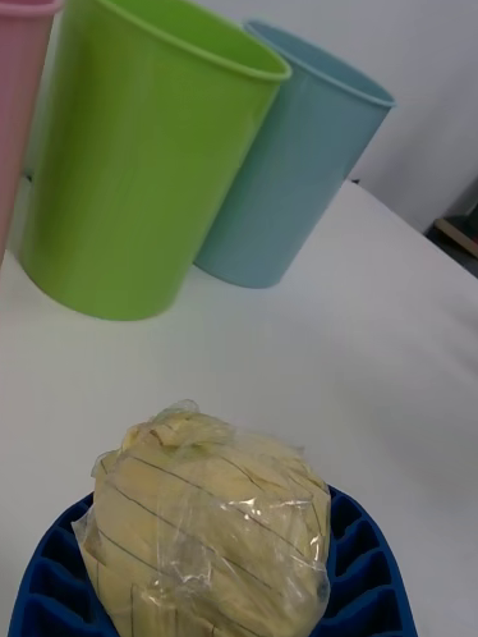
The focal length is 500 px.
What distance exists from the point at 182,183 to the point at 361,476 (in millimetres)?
269

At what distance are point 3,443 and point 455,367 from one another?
20.74 inches

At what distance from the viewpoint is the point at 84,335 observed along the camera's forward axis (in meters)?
0.40

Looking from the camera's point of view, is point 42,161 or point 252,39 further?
point 252,39

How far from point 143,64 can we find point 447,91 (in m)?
0.92

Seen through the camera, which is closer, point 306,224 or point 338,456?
point 338,456

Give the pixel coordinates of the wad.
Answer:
(212, 549)

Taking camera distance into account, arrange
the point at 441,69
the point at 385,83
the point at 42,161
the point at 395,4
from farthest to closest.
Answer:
the point at 441,69 > the point at 385,83 > the point at 395,4 > the point at 42,161

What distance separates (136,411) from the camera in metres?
0.36

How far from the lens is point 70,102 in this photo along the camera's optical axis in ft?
1.08

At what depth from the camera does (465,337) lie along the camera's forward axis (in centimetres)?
70.9

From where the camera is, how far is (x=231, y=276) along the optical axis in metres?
0.55

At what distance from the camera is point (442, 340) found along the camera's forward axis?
2.197ft

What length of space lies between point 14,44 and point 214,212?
21.1cm

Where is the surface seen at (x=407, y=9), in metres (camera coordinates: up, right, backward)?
(0.459, 0.249, -0.767)

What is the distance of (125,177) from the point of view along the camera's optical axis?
0.34 meters

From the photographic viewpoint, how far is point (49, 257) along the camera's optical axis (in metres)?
0.40

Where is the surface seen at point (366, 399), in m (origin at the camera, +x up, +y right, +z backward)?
(-0.079, 0.124, -0.493)
